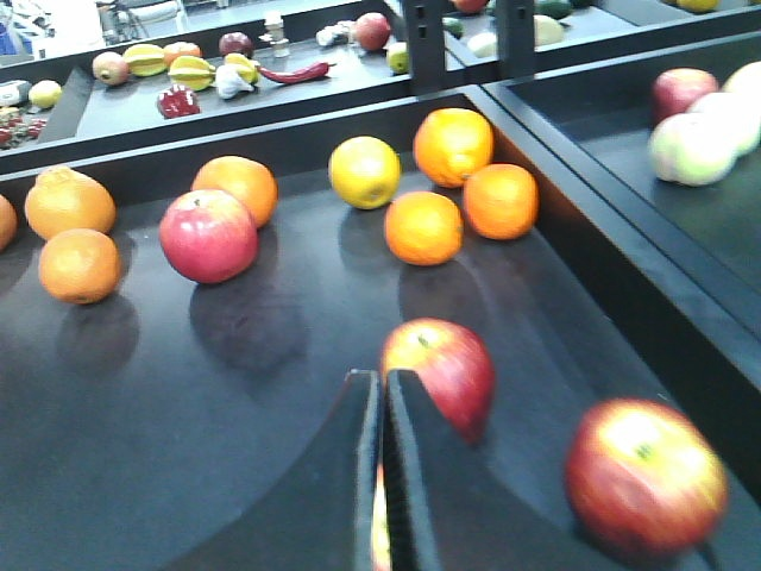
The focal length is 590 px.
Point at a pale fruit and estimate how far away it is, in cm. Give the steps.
Position in the image: (363, 165)
Edge pixels: (328, 172), (401, 172)
Size in the image = 401 - 328 = 73 px
True size: about 8.5 cm
Distance from the camera = focal length * true size / size in the image = 590 * 8.5 / 73 = 68.7 cm
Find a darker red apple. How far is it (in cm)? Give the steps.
Position in the image: (450, 359)
Edge pixels: (394, 329), (491, 402)
Size in the image = sqrt((491 - 394)^2 + (402 - 329)^2) = 121 px
True size: about 7.8 cm
Distance from the camera = focal length * true size / size in the image = 590 * 7.8 / 121 = 38.0 cm
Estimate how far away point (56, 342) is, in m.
0.580
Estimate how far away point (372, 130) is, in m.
0.827
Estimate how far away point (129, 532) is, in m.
0.385
